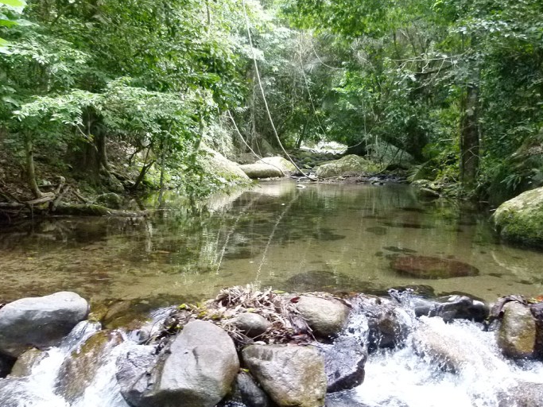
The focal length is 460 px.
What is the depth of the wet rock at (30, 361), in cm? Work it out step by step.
Edge pixels: (38, 349), (13, 376)
Physical span: about 29.2 cm
Span in the image = sqrt((38 - 13)^2 + (376 - 349)^2) = 37 px
Distance = focal length * physical span / span in the image = 460 * 29.2 / 37 = 363.0 cm
